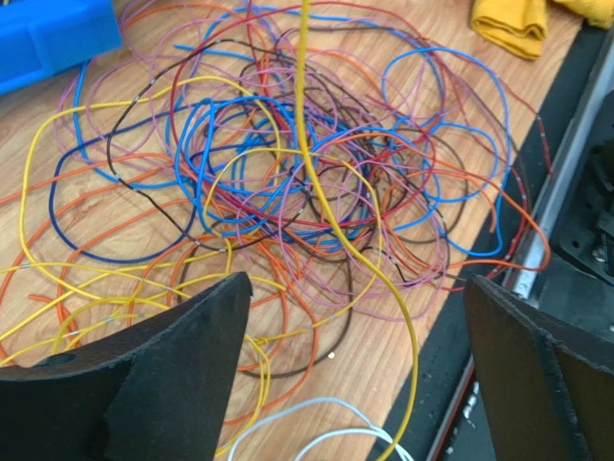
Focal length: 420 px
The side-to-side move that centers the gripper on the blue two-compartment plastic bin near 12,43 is 16.8cm left.
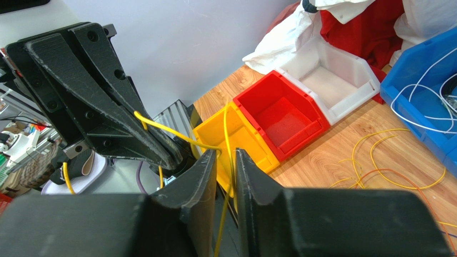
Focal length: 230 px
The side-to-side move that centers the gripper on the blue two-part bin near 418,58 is 30.4cm right.
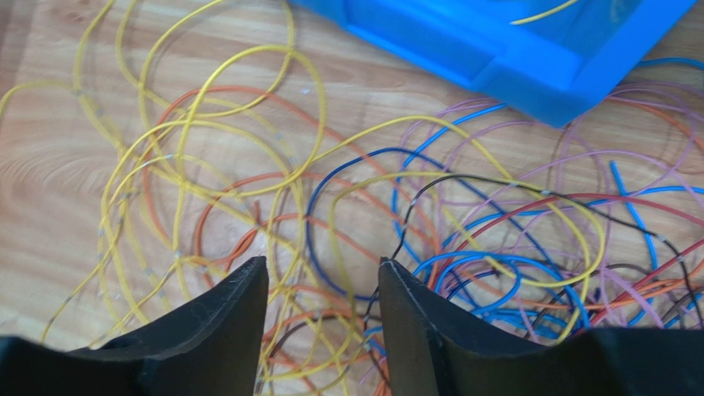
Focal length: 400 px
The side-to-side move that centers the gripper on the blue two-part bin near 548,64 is 8.5cm right.
